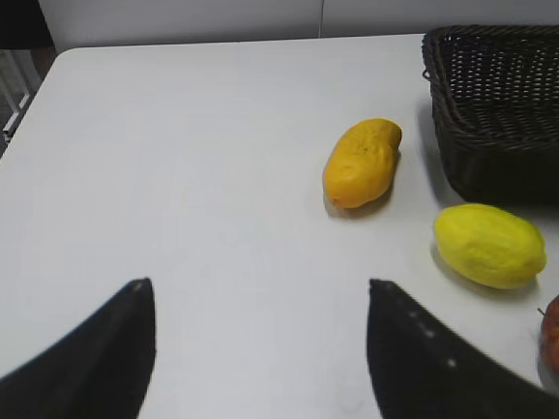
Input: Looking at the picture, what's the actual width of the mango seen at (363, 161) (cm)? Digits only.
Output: 6.3
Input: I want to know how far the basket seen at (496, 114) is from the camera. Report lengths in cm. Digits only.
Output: 55.8
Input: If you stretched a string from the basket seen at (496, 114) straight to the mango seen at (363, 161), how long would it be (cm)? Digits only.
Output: 22.1
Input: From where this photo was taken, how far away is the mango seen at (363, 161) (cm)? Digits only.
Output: 44.6
